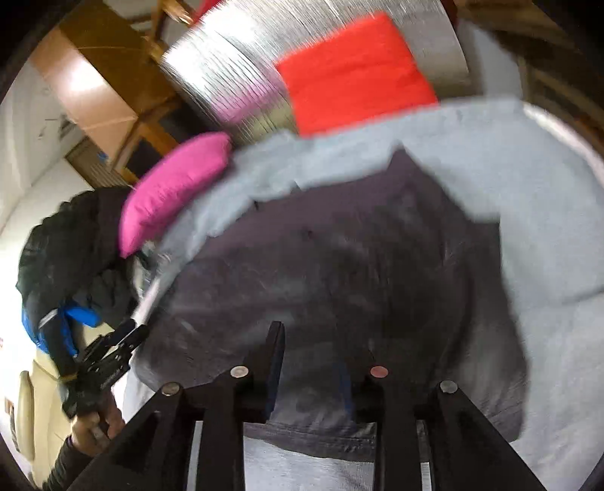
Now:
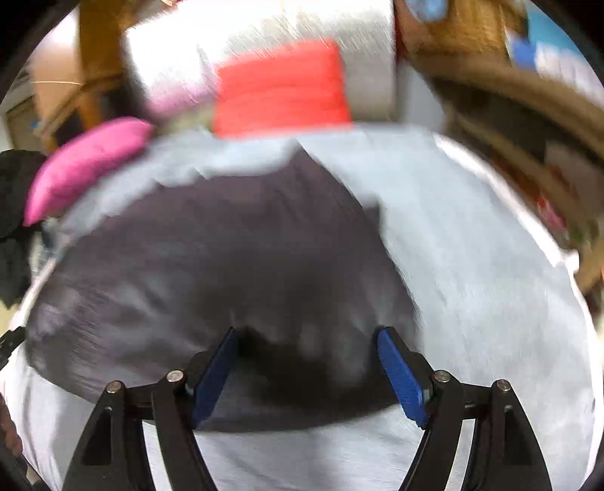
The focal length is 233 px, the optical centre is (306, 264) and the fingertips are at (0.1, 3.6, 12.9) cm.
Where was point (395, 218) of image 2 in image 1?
[511, 232]
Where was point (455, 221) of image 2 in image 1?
[564, 222]
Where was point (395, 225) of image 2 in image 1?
[511, 242]
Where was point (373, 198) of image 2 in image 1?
[486, 207]
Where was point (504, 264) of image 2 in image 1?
out of view
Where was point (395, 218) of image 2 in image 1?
[510, 232]
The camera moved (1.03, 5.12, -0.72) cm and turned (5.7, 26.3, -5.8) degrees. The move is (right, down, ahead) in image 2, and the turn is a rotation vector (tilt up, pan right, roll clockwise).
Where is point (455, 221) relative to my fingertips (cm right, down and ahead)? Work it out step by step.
In image 1: (564, 222)
Lens distortion: too large to triangulate
Depth by eye ≈ 24.1 cm
Right of the camera ≈ 18.3 cm
Down from the camera ≈ -5.2 cm
From the fingertips = (right, down, depth) - fingertips = (18.3, -5.2, 24.1) - (0.1, 3.6, 12.9) = (18.2, -8.8, 11.2) cm
Between the fingers? no
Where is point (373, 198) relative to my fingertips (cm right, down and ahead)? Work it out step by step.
In image 1: (486, 207)
Lens distortion: too large to triangulate
Depth by eye ≈ 26.9 cm
Right of the camera ≈ 8.2 cm
Down from the camera ≈ -8.0 cm
From the fingertips = (right, down, depth) - fingertips = (8.2, -8.0, 26.9) - (0.1, 3.6, 12.9) = (8.1, -11.6, 14.0) cm
Between the fingers? no
